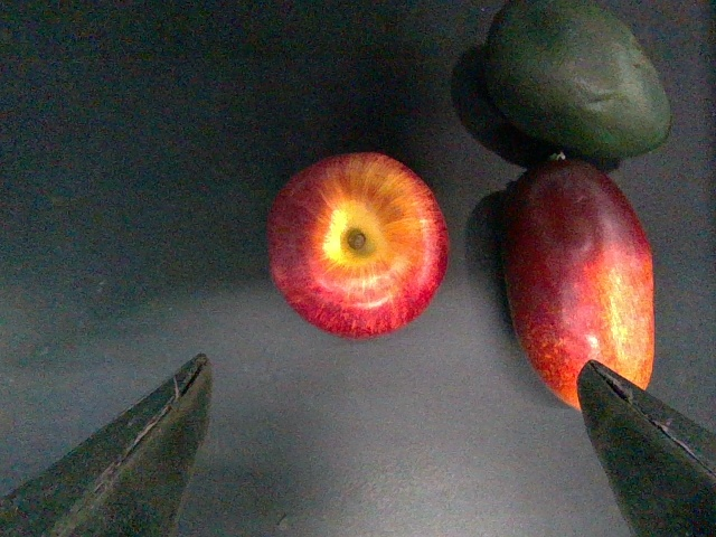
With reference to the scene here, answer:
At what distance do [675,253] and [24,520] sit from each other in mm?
286

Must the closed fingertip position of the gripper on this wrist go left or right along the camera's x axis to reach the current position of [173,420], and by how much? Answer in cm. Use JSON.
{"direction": "left", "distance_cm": 4.1}

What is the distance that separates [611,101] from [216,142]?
0.630 feet

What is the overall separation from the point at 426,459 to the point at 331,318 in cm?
11.2

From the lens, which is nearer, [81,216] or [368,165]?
[368,165]

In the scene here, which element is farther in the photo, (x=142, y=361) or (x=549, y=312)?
(x=142, y=361)

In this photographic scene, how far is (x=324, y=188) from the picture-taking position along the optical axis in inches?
6.87

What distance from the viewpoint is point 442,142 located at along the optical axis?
0.24 meters

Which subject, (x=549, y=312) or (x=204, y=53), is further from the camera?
(x=204, y=53)

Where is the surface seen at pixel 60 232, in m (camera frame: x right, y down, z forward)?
(-0.159, -0.022, 0.235)

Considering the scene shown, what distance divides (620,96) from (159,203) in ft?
0.75

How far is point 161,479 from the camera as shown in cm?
7.8

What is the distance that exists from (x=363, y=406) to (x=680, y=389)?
0.566 feet

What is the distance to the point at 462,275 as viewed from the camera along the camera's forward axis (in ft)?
0.78

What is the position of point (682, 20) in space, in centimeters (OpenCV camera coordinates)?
(17.8, -13.9, 24.2)

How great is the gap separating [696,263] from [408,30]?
20.2 cm

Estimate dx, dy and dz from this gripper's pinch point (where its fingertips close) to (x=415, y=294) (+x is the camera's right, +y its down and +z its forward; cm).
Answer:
(1.4, -1.4, 7.4)

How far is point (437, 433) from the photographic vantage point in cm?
23.6

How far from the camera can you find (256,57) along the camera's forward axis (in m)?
0.24

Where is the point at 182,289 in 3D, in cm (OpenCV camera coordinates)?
(-9.3, 0.8, 23.5)

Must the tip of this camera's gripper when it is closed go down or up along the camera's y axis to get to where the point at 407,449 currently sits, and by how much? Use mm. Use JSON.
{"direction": "down", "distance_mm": 70}

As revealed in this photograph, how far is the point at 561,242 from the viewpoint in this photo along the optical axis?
18.8cm

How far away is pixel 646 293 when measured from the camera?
0.19 metres

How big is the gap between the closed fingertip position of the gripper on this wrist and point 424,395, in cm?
14.4

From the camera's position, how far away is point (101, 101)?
0.784 ft
